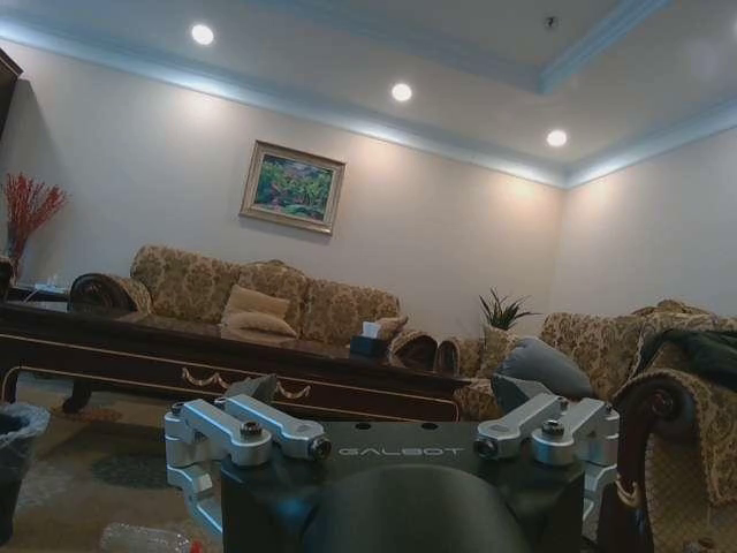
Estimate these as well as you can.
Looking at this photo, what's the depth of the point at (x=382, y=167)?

~402cm

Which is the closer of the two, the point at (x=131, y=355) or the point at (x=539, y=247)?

The point at (x=131, y=355)

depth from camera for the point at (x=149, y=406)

~245cm

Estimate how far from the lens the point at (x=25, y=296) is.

~259cm

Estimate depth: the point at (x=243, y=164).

~374cm

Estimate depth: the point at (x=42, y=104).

~341cm

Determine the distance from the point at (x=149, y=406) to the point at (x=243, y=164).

~210cm

